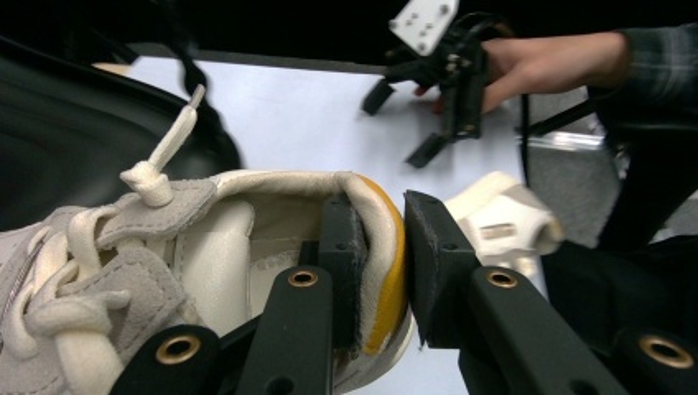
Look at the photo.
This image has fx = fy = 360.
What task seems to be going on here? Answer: A shoe is being picked up or moved with a gripper.
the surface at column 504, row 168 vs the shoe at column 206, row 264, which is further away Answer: surface at column 504, row 168
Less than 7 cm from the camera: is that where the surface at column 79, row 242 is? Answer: no
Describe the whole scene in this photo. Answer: A black gripper in the foreground pinches the heel of a grey and cream lace-up shoe with a yellow patch at the back. Behind it is a white surface with another pale item on it, partly hidden by the gripper. At the top right, a person's hand holds a second black gripper-like device, and dark objects surround the work area.
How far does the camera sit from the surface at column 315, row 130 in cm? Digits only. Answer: 40.0
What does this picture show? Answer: A black two-fingered gripper holds a grey and cream shoe by its heel over a white surface, while a person's hand holds another gripper-like device nearby.
